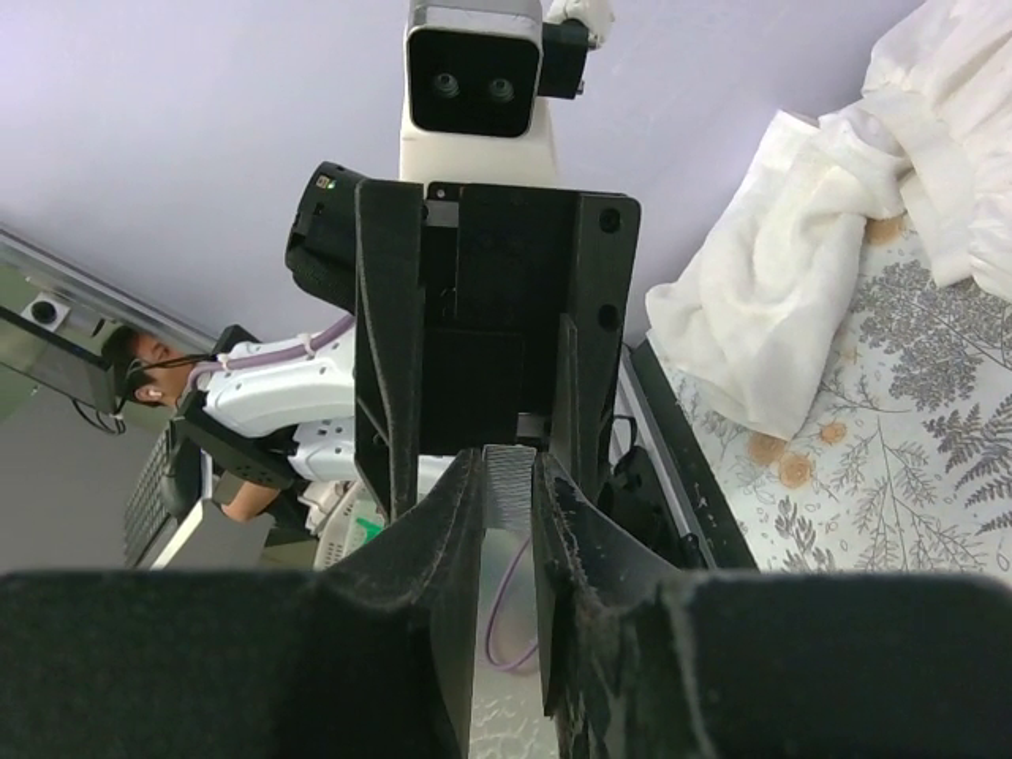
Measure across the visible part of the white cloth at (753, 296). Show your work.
Real span ≈ 27.4 cm
Endpoints: (706, 399), (837, 114)
Span in pixels = √((837 - 706)² + (399 - 114)²) = 314 px
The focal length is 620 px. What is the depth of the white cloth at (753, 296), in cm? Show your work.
Distance = focal length × real span / span in pixels = 620 × 27.4 / 314 = 54.1 cm
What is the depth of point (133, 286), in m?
0.725
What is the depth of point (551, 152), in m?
0.221
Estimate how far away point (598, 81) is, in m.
0.626
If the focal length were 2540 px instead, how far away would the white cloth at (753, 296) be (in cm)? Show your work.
Distance = focal length × real span / span in pixels = 2540 × 27.4 / 314 = 221.6 cm
